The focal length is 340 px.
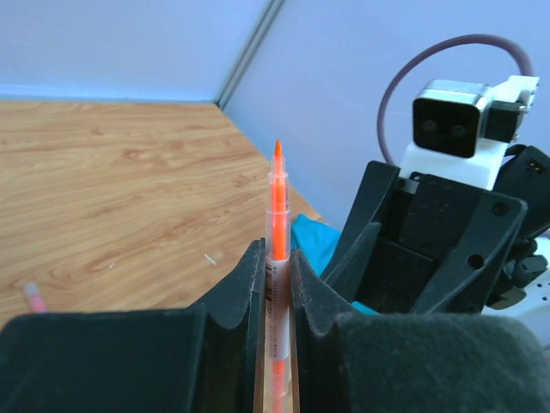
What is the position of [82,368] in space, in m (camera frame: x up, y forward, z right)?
(-0.015, 0.031, -0.018)

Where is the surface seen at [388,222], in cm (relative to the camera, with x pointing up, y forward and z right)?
(-0.9, 23.0, 7.4)

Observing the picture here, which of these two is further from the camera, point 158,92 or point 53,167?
point 158,92

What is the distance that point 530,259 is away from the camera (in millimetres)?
307

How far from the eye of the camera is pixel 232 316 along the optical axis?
0.073 m

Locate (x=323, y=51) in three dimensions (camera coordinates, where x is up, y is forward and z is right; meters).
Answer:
(0.390, 0.823, 0.107)

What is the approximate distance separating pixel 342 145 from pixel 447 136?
658 millimetres

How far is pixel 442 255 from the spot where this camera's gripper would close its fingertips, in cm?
11.5

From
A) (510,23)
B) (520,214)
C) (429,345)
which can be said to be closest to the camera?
(429,345)

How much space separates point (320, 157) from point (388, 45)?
0.307m

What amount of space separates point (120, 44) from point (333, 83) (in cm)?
47.9

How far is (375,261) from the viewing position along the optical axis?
0.230 meters

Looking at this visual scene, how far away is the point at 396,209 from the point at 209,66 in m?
0.793

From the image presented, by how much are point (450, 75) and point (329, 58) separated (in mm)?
281

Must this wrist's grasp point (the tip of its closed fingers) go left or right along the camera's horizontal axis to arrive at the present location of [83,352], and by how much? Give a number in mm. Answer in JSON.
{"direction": "left", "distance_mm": 18}

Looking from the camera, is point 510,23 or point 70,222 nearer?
point 70,222

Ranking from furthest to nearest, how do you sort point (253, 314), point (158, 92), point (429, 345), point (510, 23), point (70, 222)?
point (158, 92) > point (510, 23) > point (70, 222) > point (253, 314) > point (429, 345)

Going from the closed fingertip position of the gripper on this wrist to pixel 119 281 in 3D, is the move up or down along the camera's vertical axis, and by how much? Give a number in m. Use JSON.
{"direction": "down", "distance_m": 0.079}

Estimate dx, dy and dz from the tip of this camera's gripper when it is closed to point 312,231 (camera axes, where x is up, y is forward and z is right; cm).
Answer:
(-3.0, 58.0, 7.0)

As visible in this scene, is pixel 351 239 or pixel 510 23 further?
pixel 510 23

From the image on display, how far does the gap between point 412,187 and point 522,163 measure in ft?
0.320

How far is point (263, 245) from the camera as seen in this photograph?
0.138 meters

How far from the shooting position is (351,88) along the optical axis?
2.652 feet

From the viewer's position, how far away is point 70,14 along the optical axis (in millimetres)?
547

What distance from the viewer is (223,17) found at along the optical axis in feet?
2.553

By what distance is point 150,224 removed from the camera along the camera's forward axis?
547mm

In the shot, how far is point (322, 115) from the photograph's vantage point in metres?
0.864
